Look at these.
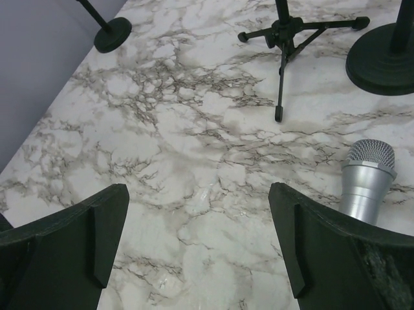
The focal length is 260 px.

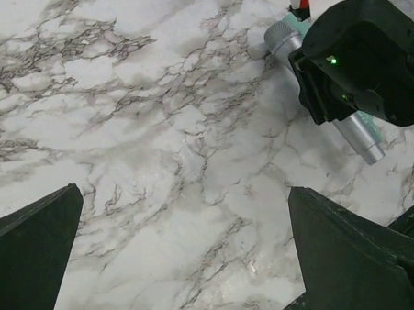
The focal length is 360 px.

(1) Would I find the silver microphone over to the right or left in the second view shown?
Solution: right
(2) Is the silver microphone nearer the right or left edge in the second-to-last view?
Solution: right
